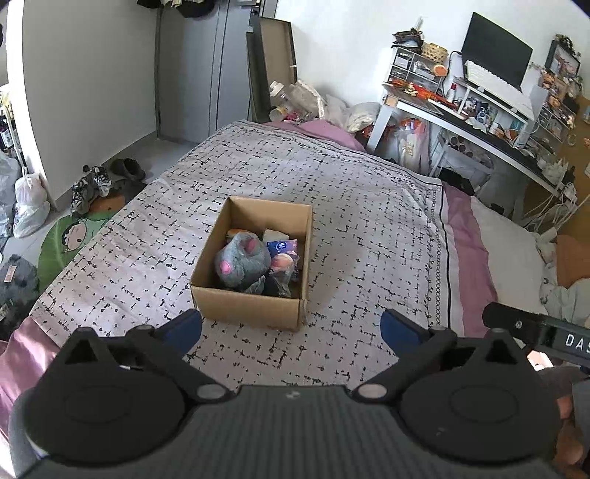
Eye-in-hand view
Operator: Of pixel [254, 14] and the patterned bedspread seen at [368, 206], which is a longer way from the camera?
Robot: Pixel [254, 14].
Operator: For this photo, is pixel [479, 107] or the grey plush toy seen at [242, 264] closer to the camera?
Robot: The grey plush toy seen at [242, 264].
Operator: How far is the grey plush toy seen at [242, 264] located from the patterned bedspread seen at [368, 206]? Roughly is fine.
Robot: Roughly 385 millimeters.
